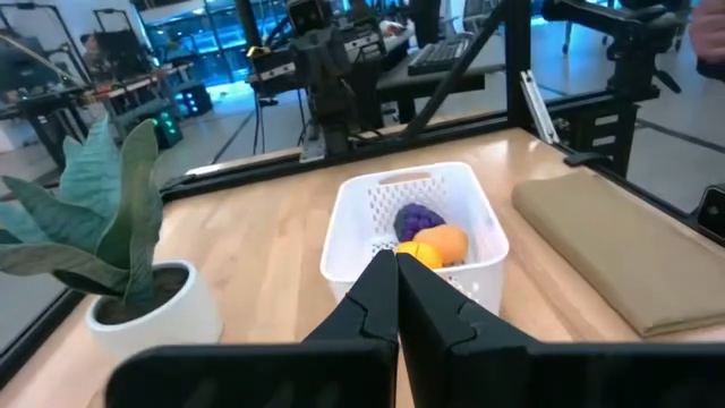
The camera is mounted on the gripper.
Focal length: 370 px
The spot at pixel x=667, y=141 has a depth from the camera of 2.4 meters.
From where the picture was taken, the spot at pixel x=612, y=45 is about 0.7 meters away.
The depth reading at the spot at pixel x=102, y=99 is 3.7 meters.
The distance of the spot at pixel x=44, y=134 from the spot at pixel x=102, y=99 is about 0.6 meters.
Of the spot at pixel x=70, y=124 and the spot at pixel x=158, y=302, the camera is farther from the spot at pixel x=70, y=124.
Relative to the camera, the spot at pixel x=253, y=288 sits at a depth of 0.4 meters.
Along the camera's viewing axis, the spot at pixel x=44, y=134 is 3.4 meters out.
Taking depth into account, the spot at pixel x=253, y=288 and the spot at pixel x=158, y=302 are 0.1 meters apart.
